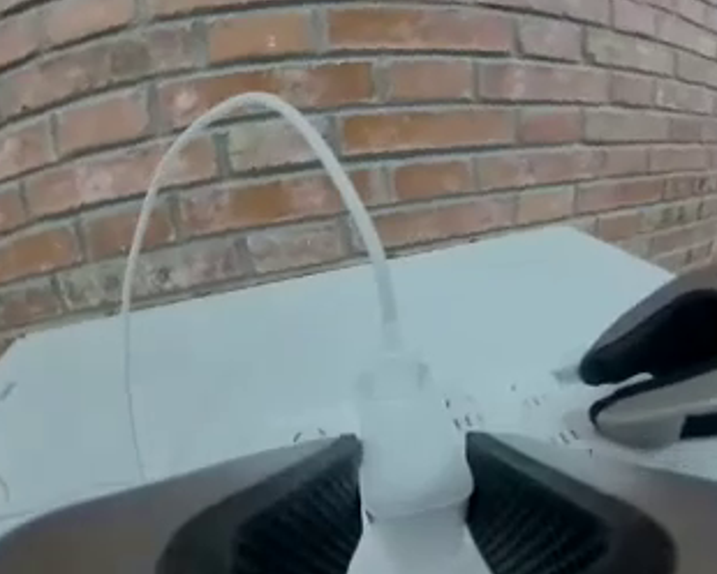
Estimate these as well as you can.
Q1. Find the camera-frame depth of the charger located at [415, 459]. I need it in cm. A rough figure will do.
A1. 10 cm

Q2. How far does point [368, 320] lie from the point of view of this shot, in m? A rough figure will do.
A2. 0.34 m

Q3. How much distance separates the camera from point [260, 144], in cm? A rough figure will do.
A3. 36 cm

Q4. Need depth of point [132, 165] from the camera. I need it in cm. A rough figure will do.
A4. 34 cm

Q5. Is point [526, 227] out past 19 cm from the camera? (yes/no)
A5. Yes

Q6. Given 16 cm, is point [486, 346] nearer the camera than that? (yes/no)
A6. No

